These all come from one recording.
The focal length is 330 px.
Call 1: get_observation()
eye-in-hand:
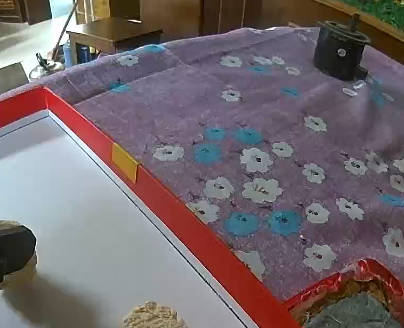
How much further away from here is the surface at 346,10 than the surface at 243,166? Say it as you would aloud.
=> eighty-one centimetres
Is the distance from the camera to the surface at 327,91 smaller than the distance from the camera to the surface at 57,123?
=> no
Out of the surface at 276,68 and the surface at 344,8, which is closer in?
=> the surface at 276,68
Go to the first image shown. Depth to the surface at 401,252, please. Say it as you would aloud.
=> eighteen centimetres
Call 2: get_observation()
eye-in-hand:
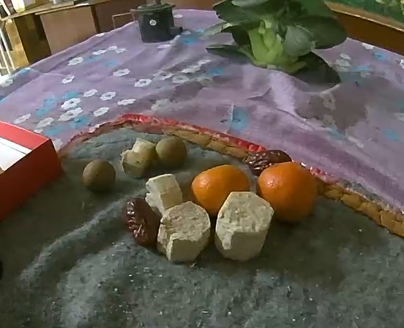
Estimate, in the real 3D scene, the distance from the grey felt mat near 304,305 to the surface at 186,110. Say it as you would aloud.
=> twenty centimetres
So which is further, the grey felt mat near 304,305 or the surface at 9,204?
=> the surface at 9,204
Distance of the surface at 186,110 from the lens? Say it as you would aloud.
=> twenty-nine centimetres
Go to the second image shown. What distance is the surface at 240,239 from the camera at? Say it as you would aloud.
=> fifteen centimetres
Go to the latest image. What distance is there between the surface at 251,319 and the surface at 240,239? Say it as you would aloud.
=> four centimetres
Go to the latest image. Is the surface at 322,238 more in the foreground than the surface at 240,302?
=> no
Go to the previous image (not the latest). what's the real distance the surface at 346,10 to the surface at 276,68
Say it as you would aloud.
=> ninety-three centimetres
